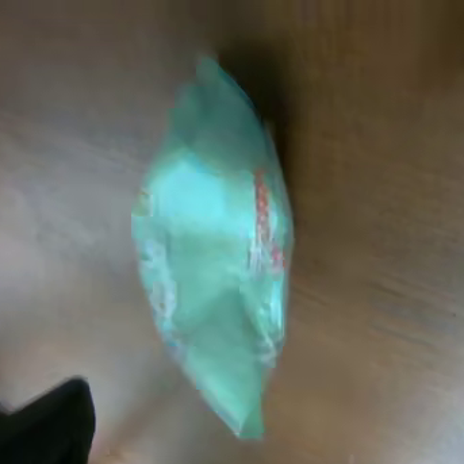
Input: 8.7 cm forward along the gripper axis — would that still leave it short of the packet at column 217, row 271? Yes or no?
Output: No
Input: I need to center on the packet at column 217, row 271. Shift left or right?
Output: Left!
